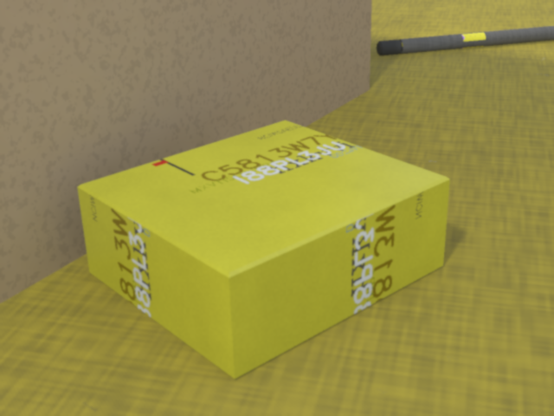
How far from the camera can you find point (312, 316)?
0.208m

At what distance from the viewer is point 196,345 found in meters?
0.205

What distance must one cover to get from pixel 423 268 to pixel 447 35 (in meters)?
0.274

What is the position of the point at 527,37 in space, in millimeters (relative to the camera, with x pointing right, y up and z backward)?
(153, 104, -485)

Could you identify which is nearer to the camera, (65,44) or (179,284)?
(179,284)

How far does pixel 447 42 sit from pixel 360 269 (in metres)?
0.293

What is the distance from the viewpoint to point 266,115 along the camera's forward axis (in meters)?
0.331

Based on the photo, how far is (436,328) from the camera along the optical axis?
0.214 meters

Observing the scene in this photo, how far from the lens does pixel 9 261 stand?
0.230 metres

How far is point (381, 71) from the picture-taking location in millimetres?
440

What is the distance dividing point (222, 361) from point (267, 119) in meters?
0.155

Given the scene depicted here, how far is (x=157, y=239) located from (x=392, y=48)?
0.298 m

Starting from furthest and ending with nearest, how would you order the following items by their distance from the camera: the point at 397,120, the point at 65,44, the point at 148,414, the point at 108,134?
the point at 397,120 → the point at 108,134 → the point at 65,44 → the point at 148,414

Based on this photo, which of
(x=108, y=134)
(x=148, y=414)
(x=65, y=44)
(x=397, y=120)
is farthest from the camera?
(x=397, y=120)

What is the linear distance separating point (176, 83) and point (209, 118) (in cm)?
2.5

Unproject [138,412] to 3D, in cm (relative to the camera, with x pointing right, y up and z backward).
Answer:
(-3.2, -4.8, -18.6)

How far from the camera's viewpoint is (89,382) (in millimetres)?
197

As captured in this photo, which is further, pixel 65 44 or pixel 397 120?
pixel 397 120

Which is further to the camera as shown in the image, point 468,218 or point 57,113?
point 468,218

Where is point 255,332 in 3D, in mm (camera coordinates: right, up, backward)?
(-5, -31, -195)

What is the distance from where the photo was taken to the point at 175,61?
0.274 m

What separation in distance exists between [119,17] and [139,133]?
3.9 cm

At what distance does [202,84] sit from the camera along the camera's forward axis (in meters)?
0.290
